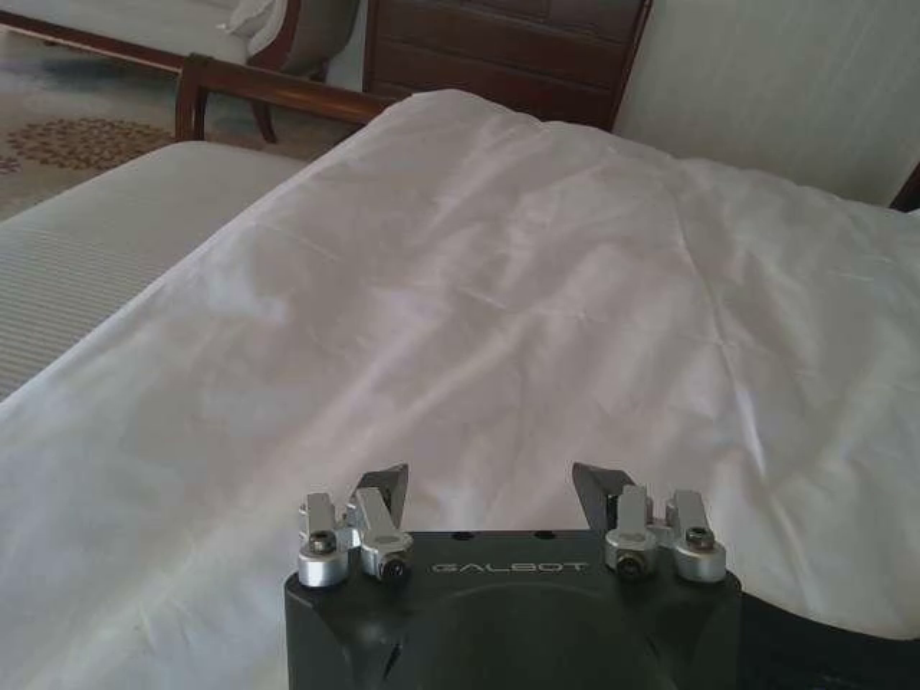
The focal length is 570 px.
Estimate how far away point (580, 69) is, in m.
2.381
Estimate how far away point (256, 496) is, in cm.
30.2
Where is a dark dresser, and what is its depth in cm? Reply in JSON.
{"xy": [548, 58], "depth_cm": 237.5}
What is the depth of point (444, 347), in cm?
45.3
